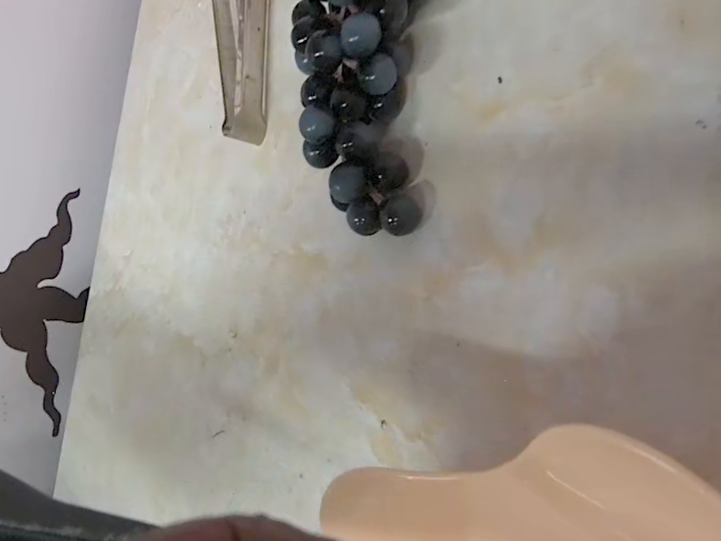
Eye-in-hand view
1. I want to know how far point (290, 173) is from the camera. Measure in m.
0.402
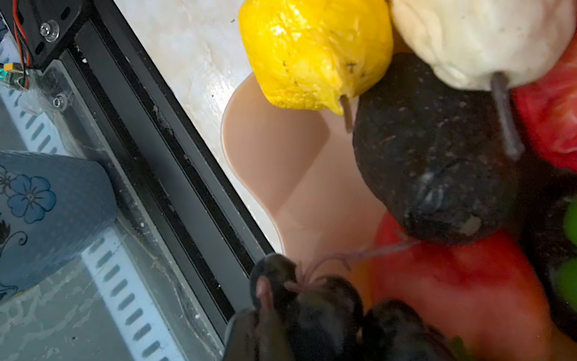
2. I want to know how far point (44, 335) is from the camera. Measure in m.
0.294
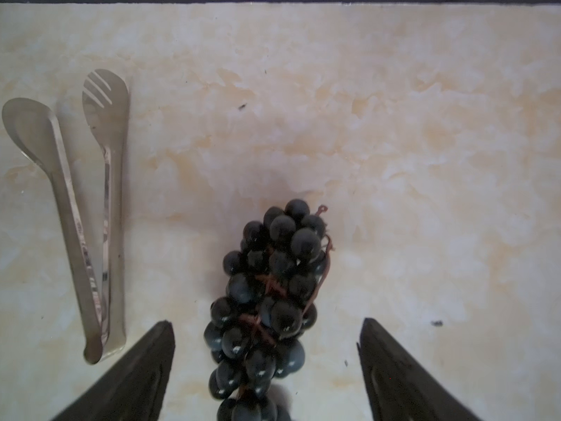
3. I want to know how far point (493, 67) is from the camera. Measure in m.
0.234
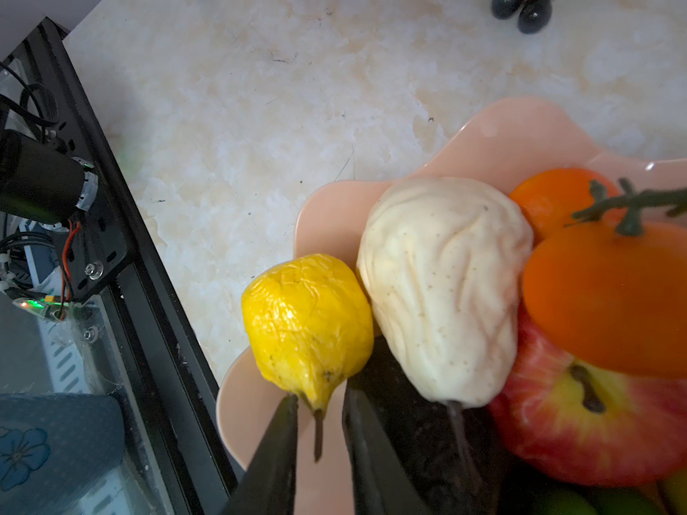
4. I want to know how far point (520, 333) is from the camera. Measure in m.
0.109
